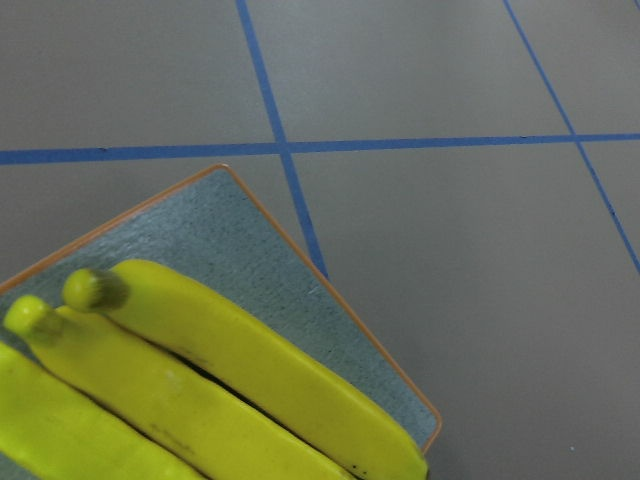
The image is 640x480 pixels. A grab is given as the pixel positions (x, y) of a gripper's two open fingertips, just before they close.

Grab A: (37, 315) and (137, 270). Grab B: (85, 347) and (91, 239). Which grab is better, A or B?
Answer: B

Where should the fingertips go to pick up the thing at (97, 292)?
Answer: [[99, 337], [103, 247]]

